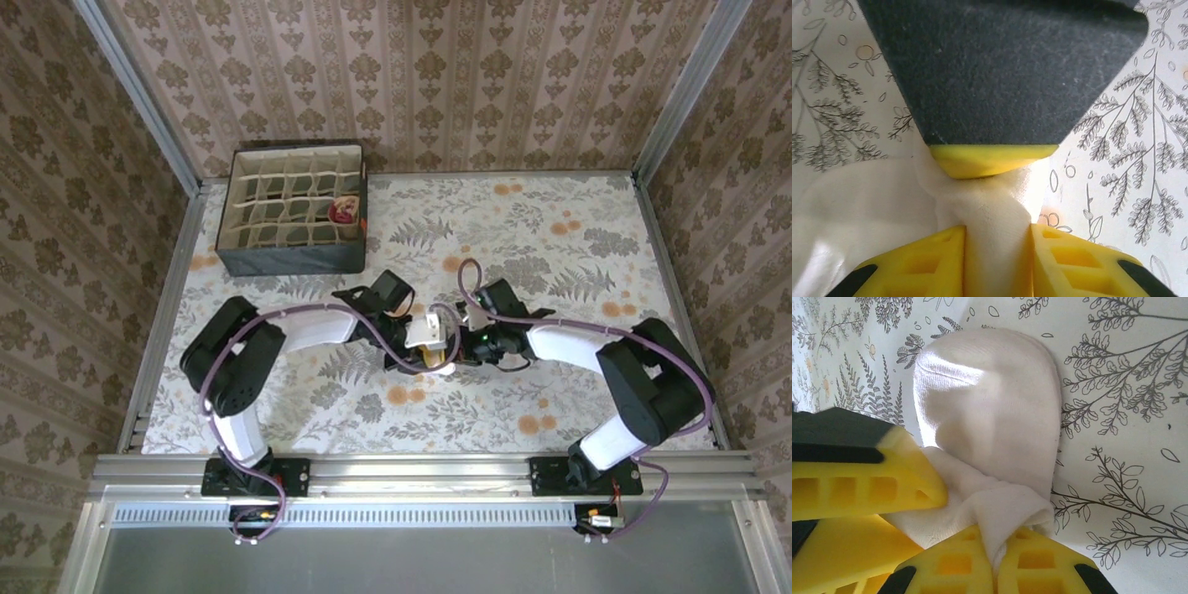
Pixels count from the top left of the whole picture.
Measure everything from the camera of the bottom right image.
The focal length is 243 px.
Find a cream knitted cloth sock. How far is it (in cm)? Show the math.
Pixel: (990, 402)
Opposite edges: (969, 524), (1008, 330)
Size in pixels = √((1008 - 969)² + (524 - 330)²) = 198 px
Actual size ≈ 7.8 cm
Depth = focal length · actual size / size in pixels = 243 · 7.8 / 198 = 9.6 cm
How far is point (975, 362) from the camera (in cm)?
10.2
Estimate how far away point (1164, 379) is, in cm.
7.0
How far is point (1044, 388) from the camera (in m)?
0.090
